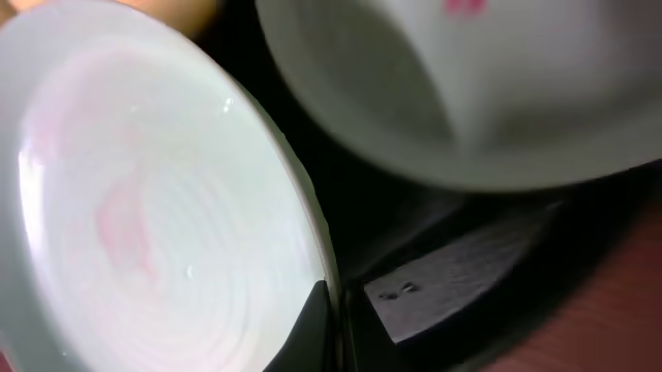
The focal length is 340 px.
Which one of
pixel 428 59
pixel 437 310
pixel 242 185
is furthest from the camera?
pixel 437 310

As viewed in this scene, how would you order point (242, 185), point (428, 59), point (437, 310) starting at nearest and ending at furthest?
point (242, 185) < point (428, 59) < point (437, 310)

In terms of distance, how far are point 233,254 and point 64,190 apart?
0.10 m

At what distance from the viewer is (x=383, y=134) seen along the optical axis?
14.1cm

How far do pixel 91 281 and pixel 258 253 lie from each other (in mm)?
93

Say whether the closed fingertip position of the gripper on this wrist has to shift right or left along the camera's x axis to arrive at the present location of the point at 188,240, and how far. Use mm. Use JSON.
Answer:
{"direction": "left", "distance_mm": 51}

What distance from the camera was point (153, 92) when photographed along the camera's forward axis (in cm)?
12.0

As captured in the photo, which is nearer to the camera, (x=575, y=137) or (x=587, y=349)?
(x=575, y=137)

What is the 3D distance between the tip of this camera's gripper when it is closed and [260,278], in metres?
0.03

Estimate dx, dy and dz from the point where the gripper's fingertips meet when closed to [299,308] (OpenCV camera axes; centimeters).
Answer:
(-0.9, 0.6, 1.6)

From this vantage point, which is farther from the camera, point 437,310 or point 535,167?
point 437,310

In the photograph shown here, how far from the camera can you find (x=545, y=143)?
123mm

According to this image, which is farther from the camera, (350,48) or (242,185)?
(350,48)

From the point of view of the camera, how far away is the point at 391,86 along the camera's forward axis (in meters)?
0.14

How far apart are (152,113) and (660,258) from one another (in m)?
0.20

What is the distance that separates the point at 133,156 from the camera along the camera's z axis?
0.13 metres

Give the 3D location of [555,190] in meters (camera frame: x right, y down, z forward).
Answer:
(0.092, 0.003, 0.134)

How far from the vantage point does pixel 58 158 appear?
0.15 meters

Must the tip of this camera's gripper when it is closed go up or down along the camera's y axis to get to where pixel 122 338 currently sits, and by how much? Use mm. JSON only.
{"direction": "down", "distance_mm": 34}

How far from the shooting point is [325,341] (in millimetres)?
62

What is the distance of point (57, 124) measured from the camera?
5.74 inches

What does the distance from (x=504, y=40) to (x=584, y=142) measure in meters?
0.05

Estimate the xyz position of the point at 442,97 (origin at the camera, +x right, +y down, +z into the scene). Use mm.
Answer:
(46, -35, 134)

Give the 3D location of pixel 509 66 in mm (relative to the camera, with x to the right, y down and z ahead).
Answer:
(68, -44, 125)

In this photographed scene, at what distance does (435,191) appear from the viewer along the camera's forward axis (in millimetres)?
148

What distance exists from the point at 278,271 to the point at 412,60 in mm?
97
